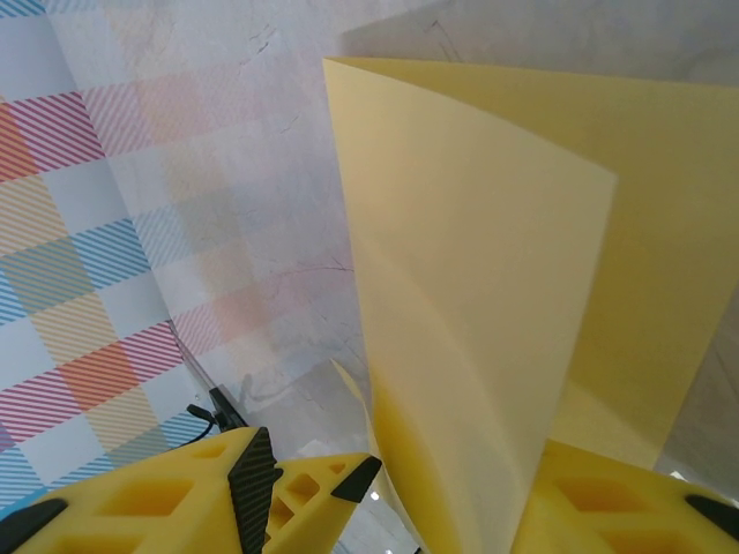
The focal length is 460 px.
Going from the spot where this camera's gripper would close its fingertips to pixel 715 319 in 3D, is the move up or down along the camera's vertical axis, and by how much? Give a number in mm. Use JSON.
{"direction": "up", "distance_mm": 29}

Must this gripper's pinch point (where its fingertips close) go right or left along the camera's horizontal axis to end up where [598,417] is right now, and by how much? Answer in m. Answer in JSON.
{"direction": "right", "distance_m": 0.050}

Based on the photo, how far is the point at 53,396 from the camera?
25.75 inches

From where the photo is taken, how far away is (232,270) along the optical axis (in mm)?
293

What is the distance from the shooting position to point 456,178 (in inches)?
3.76

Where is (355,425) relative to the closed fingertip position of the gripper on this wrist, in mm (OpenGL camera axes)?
(-6, -37, -129)

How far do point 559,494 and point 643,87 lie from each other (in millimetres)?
61

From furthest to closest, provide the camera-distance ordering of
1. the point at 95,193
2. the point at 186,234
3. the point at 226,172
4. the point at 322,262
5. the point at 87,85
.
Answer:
the point at 95,193 → the point at 87,85 → the point at 186,234 → the point at 226,172 → the point at 322,262

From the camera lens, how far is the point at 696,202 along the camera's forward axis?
2.65 inches

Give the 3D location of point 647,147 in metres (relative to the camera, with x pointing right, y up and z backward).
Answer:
(0.044, 0.020, -0.070)

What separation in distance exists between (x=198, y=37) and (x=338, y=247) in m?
0.113

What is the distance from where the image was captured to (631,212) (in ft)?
0.249

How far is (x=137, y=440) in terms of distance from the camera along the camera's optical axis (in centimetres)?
74.7

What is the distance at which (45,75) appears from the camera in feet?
1.847

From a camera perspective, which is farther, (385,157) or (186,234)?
(186,234)

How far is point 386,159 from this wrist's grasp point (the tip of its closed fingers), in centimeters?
6.8

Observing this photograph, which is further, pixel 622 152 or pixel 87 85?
pixel 87 85

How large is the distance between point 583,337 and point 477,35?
0.064m

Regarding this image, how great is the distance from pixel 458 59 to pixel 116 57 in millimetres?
325

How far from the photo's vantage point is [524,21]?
3.05 inches

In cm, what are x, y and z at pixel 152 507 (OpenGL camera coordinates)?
(-3.3, -3.6, -7.1)

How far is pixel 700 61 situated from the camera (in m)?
0.061

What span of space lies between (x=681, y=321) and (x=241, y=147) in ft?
0.580

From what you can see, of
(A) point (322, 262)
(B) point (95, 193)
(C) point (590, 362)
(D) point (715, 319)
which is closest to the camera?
(D) point (715, 319)

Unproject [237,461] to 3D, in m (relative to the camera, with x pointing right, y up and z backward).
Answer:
(-0.021, -0.030, -0.074)

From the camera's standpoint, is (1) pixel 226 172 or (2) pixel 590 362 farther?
(1) pixel 226 172

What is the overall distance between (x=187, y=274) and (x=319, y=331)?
0.254m
